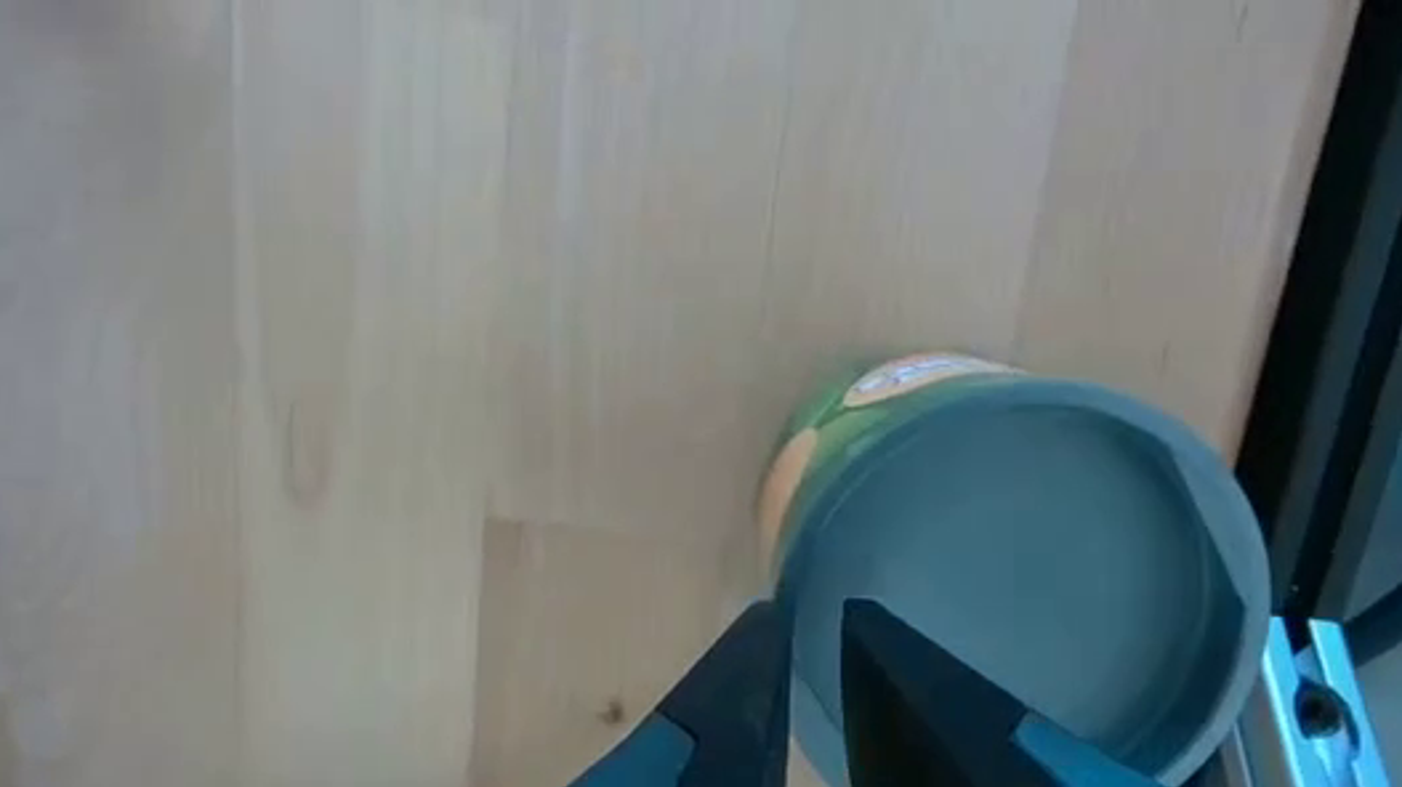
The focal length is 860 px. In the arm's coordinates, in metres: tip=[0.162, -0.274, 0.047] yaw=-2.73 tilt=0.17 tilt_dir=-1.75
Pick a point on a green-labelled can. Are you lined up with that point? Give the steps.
Green-labelled can: at (1022, 570)
Going straight down, the gripper lands at: (746, 524)
Gap right in the image ≈ 0.033 m
Gap up in the image ≈ 0.005 m (as if seen from straight overhead; perspective puts the point's pixel below the landing spot)
Image right, in the arm's axes = (cos(yaw), sin(yaw)) = (cos(-2.73), sin(-2.73)) = (-0.916, -0.400)
Image up, in the arm's axes = (-sin(yaw), cos(yaw)) = (0.400, -0.916)
Move = gap right * image right + gap up * image up = 0.033 * (-0.916, -0.400) + 0.005 * (0.400, -0.916) = (-0.028, -0.018) m
New position = tip + move = (0.162, -0.274) + (-0.028, -0.018) = (0.134, -0.292) m
Distance to move = sqrt((-0.028)^2 + (-0.018)^2) = 0.033 m
Lined up (within 0.02 m)? 0.033 >= 0.02, so no
